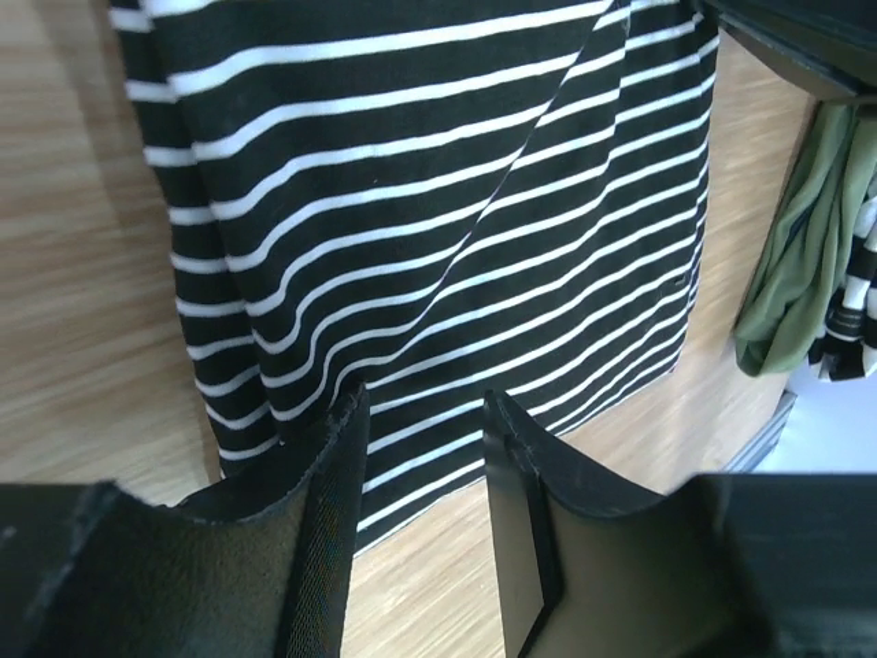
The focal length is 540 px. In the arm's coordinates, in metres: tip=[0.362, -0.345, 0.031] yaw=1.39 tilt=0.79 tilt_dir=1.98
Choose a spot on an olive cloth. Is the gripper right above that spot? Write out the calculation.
Olive cloth: pixel (802, 262)
Going straight down, the gripper lands at: (406, 383)
Offset right in the image: about 0.305 m
Offset up in the image: about -0.028 m (measured in the arm's xy plane; from this camera angle, the point appears above the landing spot)
Image right, in the arm's axes = (cos(yaw), sin(yaw)) = (cos(1.39), sin(1.39)) = (0.180, 0.984)
Image up, in the arm's axes = (-sin(yaw), cos(yaw)) = (-0.984, 0.180)
Move = offset right * image right + offset up * image up = 0.305 * (0.180, 0.984) + (-0.028) * (-0.984, 0.180) = (0.082, 0.295) m
Target = tip + move = (0.362, -0.345) + (0.082, 0.295) = (0.444, -0.050) m
Length of the move = sqrt(0.082^2 + 0.295^2) = 0.306 m
Lined up (within 0.02 m)? 0.306 >= 0.02, so no
